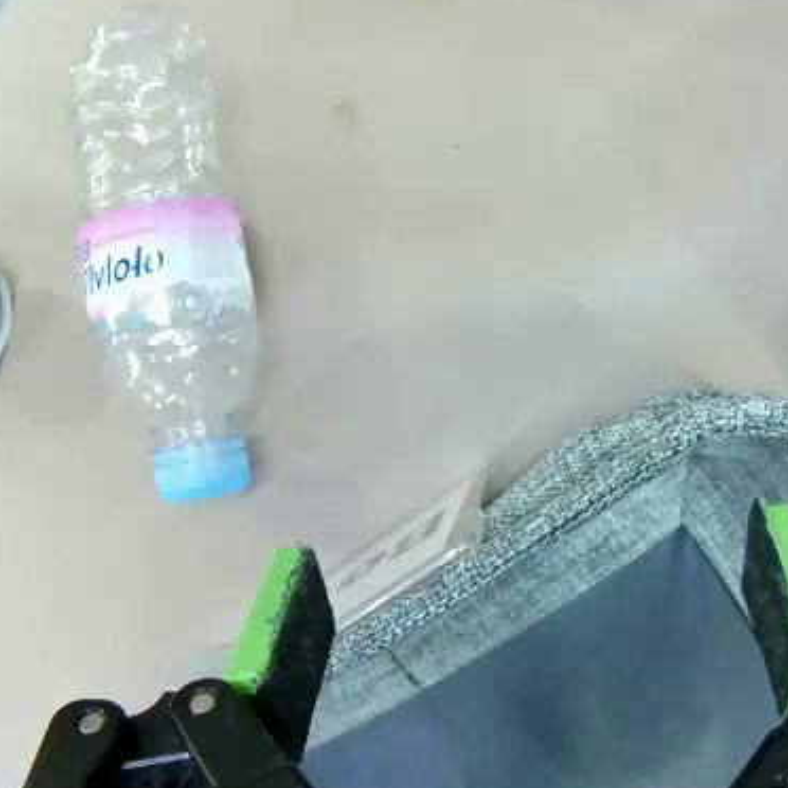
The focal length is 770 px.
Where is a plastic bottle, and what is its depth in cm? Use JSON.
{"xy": [164, 248], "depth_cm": 22.8}
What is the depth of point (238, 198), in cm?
28.0
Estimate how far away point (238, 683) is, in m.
0.099
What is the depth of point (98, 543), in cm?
28.3
